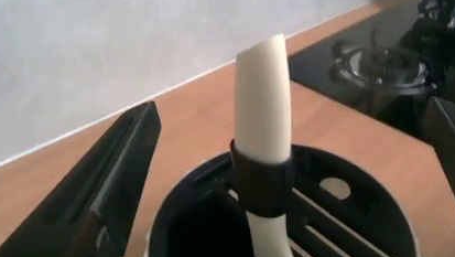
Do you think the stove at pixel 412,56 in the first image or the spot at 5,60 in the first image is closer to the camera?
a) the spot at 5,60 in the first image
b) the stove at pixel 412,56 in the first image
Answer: a)
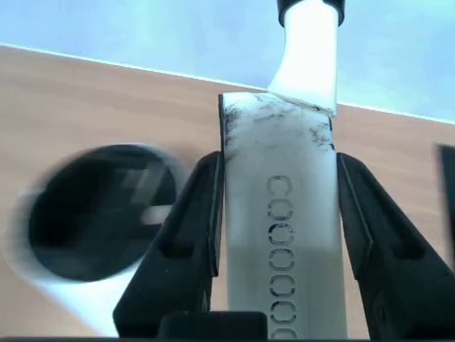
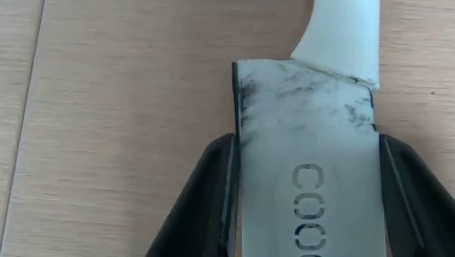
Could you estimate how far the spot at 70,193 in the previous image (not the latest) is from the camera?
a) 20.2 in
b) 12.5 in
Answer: b)
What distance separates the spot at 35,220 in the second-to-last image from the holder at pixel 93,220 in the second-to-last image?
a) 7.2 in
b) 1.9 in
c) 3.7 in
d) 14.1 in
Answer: b)
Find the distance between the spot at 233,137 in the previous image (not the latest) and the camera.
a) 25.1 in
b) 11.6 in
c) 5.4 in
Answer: c)
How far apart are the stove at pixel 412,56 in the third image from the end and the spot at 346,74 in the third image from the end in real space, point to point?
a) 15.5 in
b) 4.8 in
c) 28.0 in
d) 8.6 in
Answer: b)
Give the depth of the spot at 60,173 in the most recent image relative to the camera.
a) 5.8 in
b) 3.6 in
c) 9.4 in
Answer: a)
